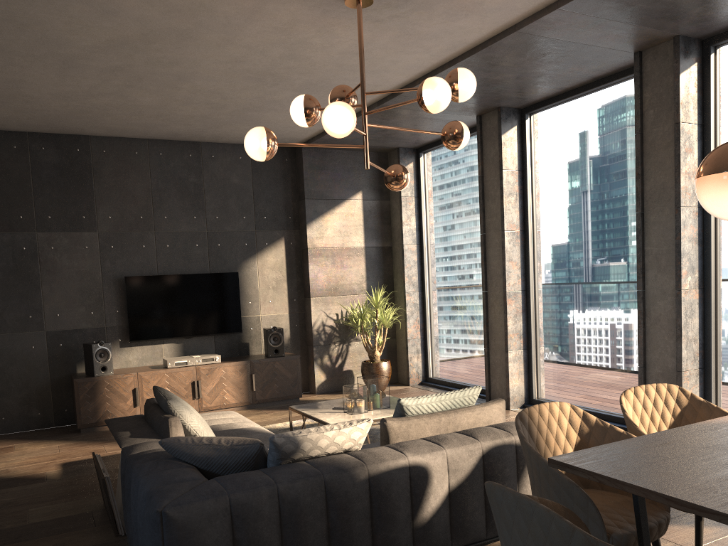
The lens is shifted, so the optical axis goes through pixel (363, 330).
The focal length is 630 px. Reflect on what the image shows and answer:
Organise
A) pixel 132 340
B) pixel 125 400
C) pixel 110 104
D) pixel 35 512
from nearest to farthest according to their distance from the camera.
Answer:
pixel 35 512
pixel 110 104
pixel 125 400
pixel 132 340

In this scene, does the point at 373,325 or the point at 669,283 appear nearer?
the point at 669,283

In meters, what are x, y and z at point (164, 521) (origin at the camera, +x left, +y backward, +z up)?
(0.75, -2.37, -0.72)

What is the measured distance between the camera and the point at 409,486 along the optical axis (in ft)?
9.42

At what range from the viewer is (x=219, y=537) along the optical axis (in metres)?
2.45

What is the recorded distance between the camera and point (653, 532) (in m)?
2.28

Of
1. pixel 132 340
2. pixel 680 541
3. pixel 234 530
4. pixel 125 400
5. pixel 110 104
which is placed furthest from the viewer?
pixel 132 340

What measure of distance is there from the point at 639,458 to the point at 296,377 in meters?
5.53

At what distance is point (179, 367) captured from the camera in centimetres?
669

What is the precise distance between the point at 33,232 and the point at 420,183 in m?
4.44

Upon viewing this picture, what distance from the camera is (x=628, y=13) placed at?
4.01 m

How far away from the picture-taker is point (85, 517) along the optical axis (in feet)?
12.9

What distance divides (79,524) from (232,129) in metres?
4.40

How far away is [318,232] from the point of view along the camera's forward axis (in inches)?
304

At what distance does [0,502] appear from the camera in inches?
168

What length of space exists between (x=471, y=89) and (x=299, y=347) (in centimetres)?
478

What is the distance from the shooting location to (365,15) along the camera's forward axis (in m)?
3.97

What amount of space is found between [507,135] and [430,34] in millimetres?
2076

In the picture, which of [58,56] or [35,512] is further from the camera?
[58,56]

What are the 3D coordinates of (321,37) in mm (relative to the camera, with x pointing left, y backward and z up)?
(289, -4288, 2003)

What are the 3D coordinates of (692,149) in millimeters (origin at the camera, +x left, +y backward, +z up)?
(-2382, -4559, 1314)

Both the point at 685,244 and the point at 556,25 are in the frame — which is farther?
the point at 685,244

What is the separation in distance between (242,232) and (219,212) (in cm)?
35
